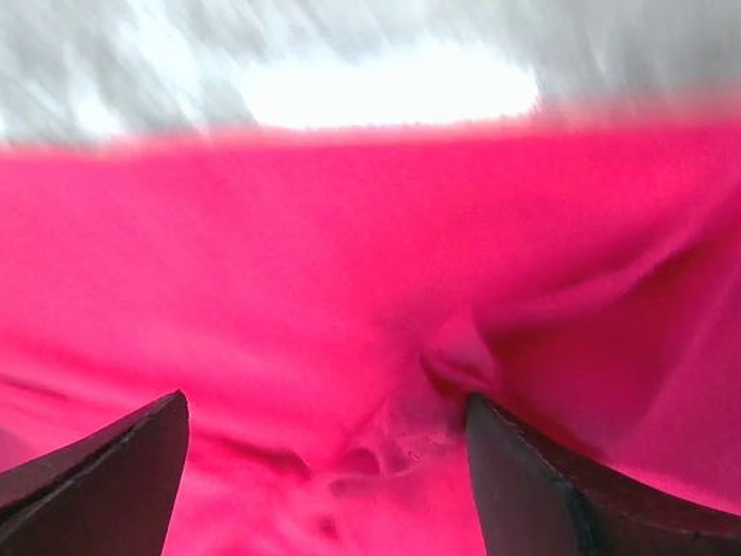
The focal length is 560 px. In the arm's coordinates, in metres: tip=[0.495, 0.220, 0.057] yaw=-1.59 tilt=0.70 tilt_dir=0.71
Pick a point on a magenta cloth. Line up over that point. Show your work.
Magenta cloth: pixel (324, 287)
Spot straight below the gripper: (379, 364)
Gap right in the image ≈ -0.018 m
Gap up in the image ≈ 0.024 m
Image right, in the arm's axes = (cos(yaw), sin(yaw)) = (cos(-1.59), sin(-1.59)) = (-0.019, -1.000)
Image up, in the arm's axes = (-sin(yaw), cos(yaw)) = (1.000, -0.019)
Move = gap right × image right + gap up × image up = -0.018 × (-0.019, -1.000) + 0.024 × (1.000, -0.019) = (0.024, 0.018) m
Target = tip + move = (0.495, 0.220) + (0.024, 0.018) = (0.519, 0.238) m
Distance to move = √(0.024² + 0.018²) = 0.030 m
Lined up to begin with (within 0.02 m)? 0.030 ≥ 0.02, so no
